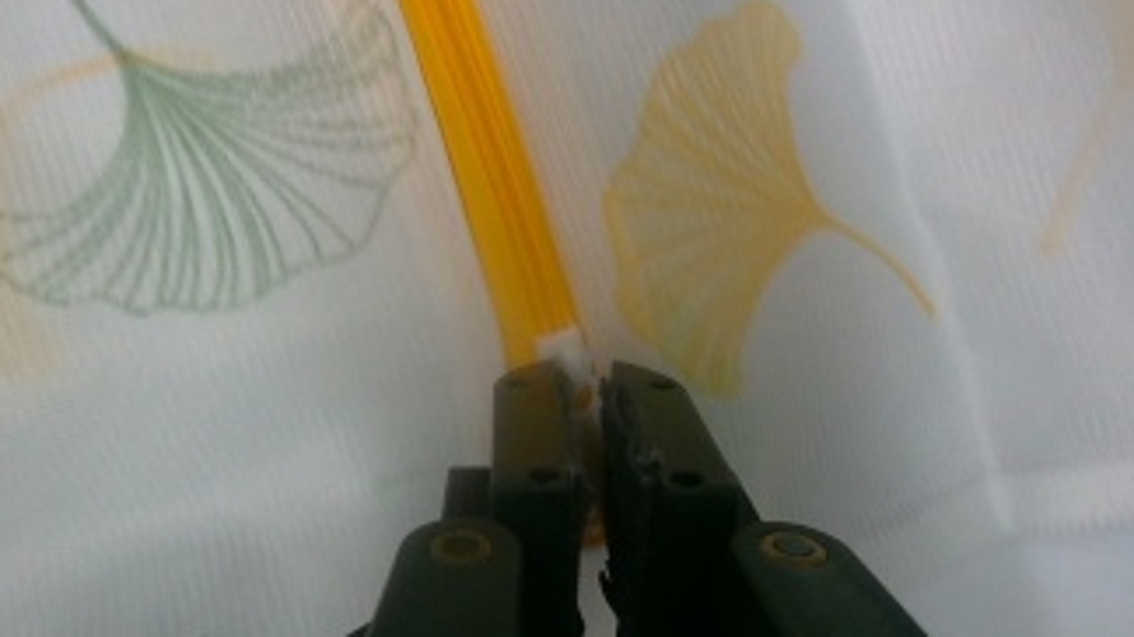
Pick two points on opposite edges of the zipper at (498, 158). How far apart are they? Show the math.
Actual size ≈ 1.1 cm
Edge pixels: (452, 172), (526, 150)
Size in the image = √((526 − 452)² + (172 − 150)²) = 77 px
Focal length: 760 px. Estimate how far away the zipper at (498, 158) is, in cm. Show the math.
Depth = focal length × actual size / size in the image = 760 × 1.1 / 77 = 10.9 cm
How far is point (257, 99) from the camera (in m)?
0.109
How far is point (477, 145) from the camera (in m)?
0.100
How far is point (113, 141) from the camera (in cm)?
10.7
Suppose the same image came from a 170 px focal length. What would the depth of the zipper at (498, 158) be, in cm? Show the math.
Depth = focal length × actual size / size in the image = 170 × 1.1 / 77 = 2.4 cm
